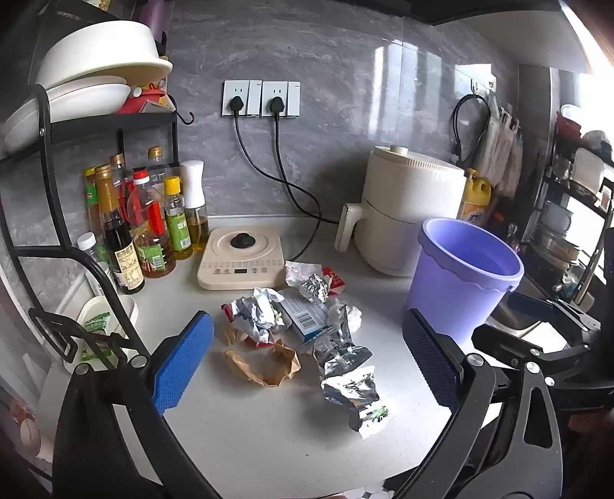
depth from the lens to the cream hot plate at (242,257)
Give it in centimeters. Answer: roughly 46.7cm
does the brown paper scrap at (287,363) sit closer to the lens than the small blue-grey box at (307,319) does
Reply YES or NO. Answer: YES
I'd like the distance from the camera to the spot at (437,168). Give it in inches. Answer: roughly 14.4in
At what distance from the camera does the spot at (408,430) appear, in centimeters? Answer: roughly 20.7cm
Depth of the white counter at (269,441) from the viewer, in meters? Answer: roughly 0.196m
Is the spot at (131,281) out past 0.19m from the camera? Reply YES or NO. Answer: YES
